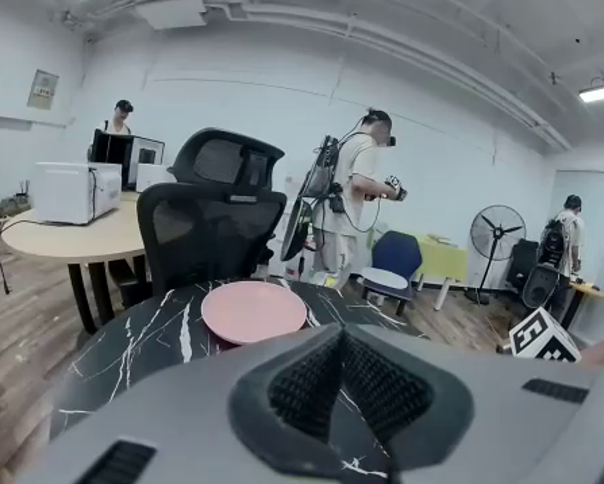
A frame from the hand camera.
- quick check: point (231, 298) or point (511, 185) closer to cam?
- point (231, 298)
- For my depth test, please say which of point (437, 250) and point (331, 84) is the farther object.
- point (331, 84)
- How far away does point (311, 143) sit from the point where this was shot?
- 7 feet
- how far away is point (485, 200) from the camera in this shot
- 7 feet
